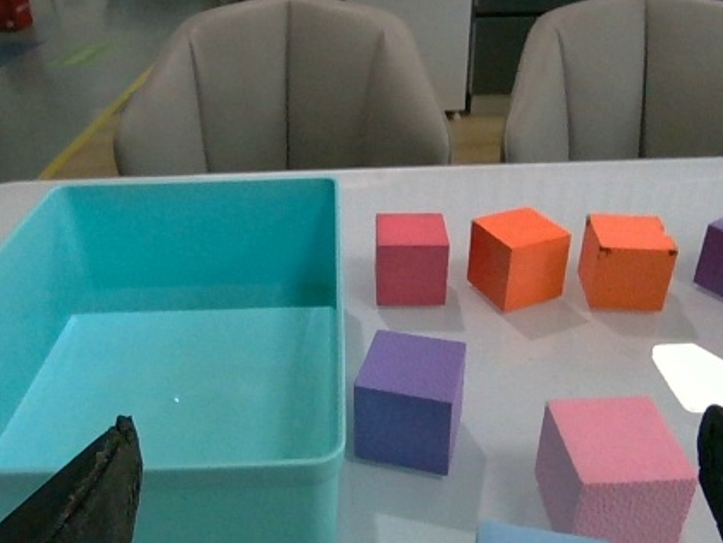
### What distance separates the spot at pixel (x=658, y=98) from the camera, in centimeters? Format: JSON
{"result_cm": 105.6}

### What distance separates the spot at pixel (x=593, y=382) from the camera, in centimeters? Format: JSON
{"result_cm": 50.3}

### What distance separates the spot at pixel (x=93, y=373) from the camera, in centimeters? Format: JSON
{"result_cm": 50.6}

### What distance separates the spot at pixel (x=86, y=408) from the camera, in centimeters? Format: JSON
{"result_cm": 47.4}

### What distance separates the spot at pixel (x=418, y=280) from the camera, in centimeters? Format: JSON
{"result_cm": 57.0}

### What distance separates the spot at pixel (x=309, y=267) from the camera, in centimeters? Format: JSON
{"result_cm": 59.9}

